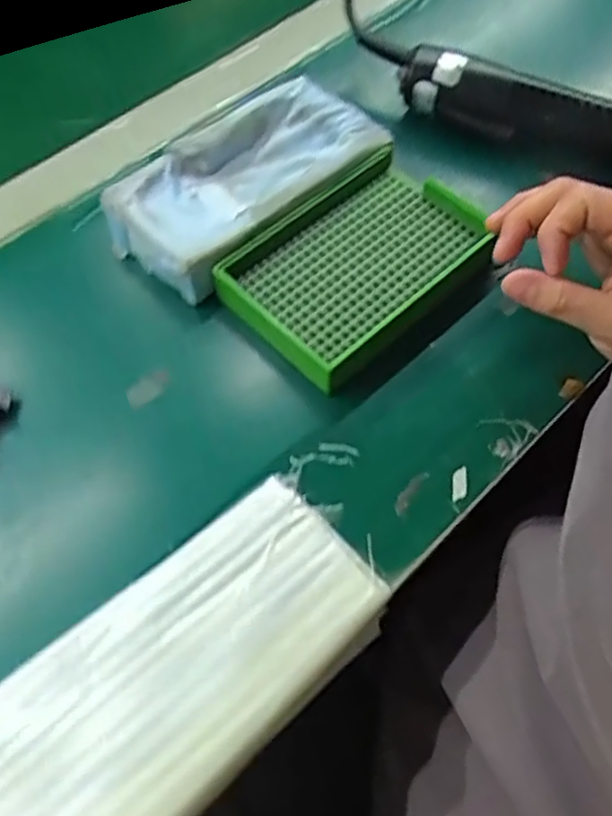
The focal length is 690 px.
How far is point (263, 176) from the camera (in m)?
0.390
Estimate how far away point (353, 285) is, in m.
0.369
